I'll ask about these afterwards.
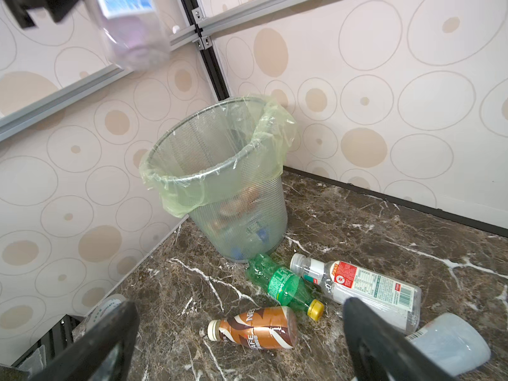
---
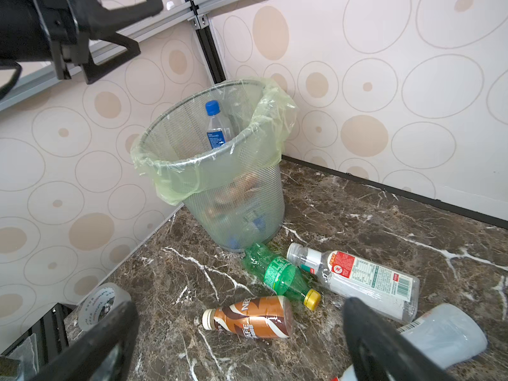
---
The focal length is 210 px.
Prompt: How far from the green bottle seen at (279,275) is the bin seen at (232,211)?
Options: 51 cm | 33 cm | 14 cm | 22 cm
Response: 14 cm

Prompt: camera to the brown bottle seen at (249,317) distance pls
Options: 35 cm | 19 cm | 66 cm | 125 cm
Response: 35 cm

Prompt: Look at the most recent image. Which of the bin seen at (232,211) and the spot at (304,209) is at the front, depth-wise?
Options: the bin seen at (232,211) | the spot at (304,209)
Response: the bin seen at (232,211)

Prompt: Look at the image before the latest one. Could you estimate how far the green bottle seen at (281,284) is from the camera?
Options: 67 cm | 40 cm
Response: 40 cm

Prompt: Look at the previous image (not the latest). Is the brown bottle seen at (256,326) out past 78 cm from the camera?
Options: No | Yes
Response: No

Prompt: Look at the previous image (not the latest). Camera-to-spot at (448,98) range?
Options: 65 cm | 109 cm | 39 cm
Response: 39 cm

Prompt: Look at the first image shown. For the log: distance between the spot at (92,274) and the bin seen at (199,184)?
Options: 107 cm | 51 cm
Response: 51 cm

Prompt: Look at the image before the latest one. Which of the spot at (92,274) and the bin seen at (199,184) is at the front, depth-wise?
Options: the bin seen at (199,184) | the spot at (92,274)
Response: the bin seen at (199,184)

